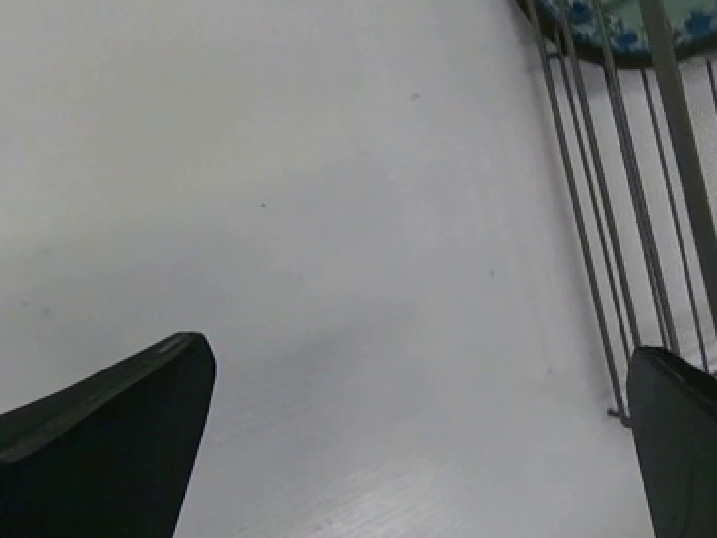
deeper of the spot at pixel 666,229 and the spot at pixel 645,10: spot at pixel 666,229
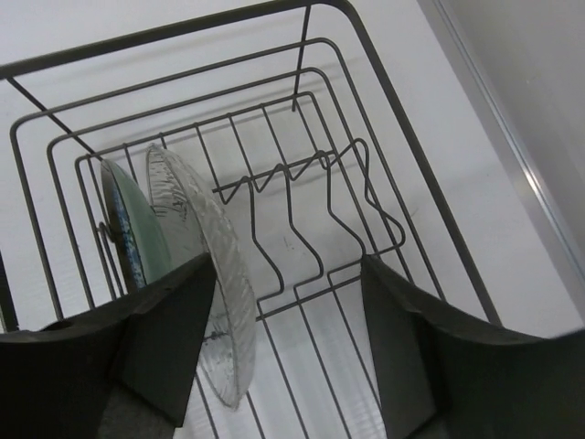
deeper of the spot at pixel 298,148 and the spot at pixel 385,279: spot at pixel 298,148
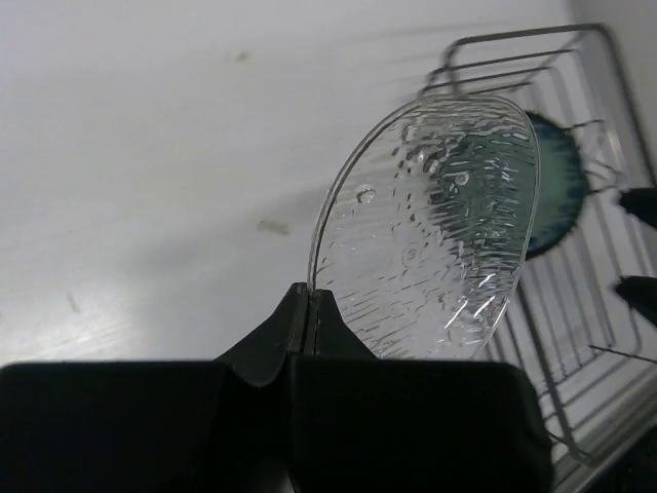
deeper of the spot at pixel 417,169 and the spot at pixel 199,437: spot at pixel 417,169
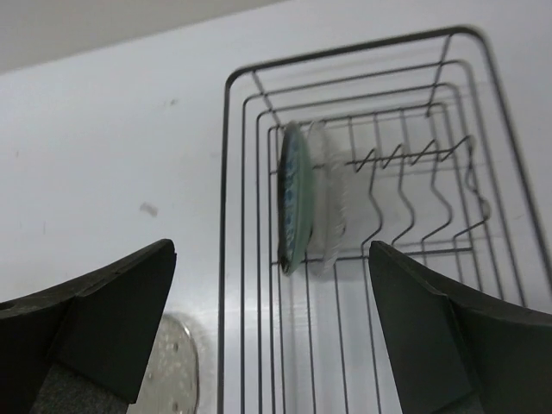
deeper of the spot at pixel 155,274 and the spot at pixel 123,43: spot at pixel 123,43
